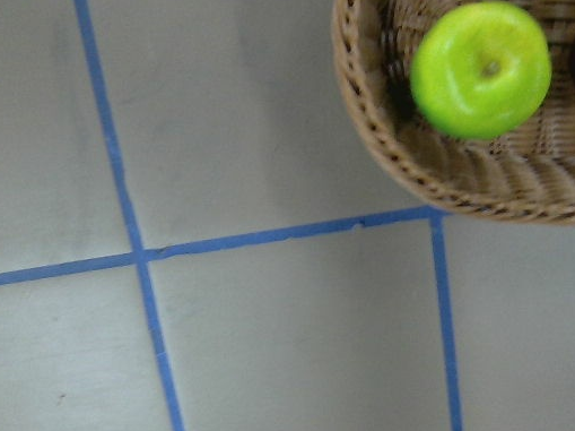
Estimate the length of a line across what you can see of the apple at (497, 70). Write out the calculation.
Physical size ≈ 8.2 cm
Opposite edges: (410, 70), (550, 70)
Size in pixels = 550 - 410 = 140 px
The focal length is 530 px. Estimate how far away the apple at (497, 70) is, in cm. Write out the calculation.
Depth = focal length · physical size / size in pixels = 530 · 8.2 / 140 = 31.0 cm
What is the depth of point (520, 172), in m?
0.372
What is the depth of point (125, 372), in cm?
44.5
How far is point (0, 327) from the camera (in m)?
0.438
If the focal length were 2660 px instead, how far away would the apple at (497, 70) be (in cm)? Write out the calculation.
Depth = focal length · physical size / size in pixels = 2660 · 8.2 / 140 = 155.8 cm
